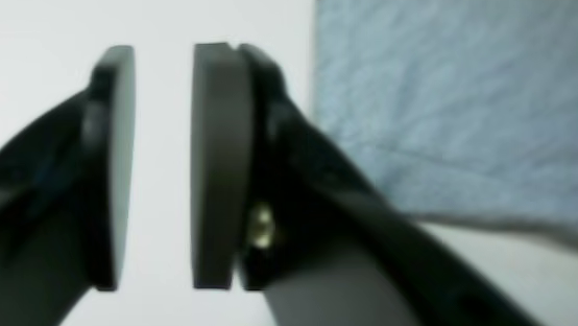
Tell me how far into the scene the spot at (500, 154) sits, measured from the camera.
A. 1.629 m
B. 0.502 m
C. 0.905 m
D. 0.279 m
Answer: D
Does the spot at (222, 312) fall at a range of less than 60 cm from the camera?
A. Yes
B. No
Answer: A
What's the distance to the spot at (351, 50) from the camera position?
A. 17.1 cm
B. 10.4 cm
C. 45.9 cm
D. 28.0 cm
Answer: D
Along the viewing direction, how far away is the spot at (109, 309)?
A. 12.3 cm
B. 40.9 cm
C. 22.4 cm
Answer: C
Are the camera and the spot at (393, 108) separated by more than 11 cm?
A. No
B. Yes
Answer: B
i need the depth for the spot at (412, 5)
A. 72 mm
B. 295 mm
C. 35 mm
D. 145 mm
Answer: B
